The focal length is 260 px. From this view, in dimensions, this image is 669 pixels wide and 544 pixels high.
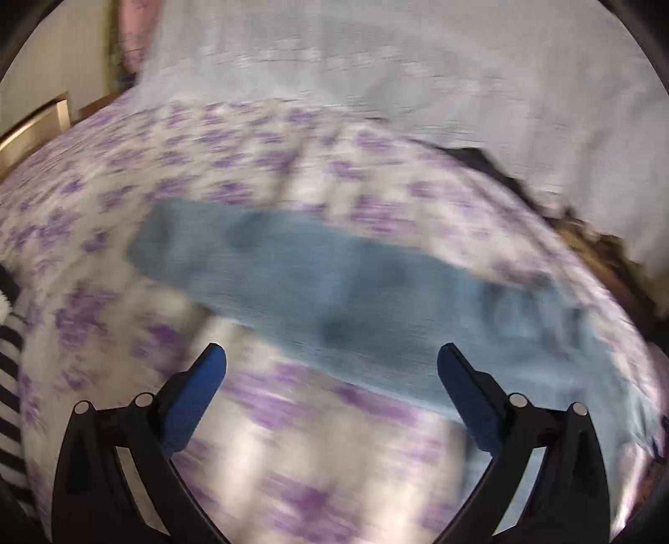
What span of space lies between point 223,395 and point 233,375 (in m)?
0.01

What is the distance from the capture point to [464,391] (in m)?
0.08

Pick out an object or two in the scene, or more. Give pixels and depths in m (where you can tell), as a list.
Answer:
- pale wall (418,55)
- flat blue cloth (335,285): 0.179 m
- white sheet (126,176): 0.241 m

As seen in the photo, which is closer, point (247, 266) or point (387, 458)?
point (387, 458)

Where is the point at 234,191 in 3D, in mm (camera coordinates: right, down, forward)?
(-103, -88, 249)

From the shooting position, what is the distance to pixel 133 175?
0.24 metres

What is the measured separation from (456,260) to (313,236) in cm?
15.6

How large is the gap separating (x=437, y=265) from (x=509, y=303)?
0.290 ft

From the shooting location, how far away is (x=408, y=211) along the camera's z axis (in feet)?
0.91

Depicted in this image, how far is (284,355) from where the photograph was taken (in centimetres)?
15.4

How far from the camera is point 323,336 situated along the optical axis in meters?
0.15

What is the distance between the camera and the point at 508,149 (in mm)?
411

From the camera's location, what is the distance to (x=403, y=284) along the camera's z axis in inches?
7.54

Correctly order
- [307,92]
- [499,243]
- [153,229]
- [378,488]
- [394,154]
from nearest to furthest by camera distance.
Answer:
[378,488] → [153,229] → [499,243] → [394,154] → [307,92]

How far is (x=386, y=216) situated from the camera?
0.871ft

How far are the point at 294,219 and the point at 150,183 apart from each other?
0.654 feet

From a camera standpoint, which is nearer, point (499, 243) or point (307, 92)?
point (499, 243)

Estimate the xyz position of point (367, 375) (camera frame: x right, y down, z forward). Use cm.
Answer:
(2.2, 6.0, 14.4)
